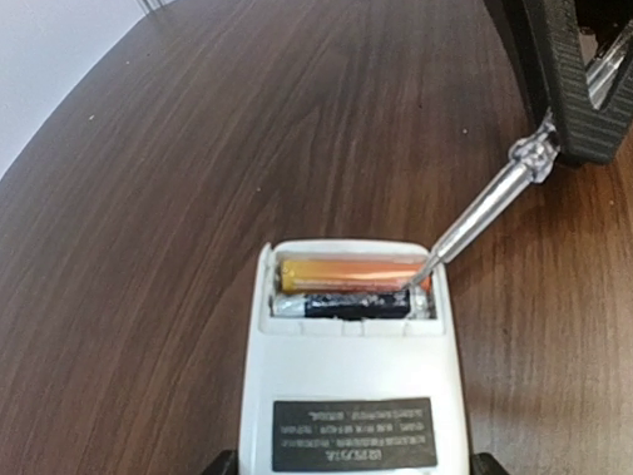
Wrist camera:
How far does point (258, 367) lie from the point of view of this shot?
Close to 10 centimeters.
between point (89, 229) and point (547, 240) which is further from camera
Point (89, 229) is further away.
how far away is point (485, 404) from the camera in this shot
Estimated at 10 centimeters.
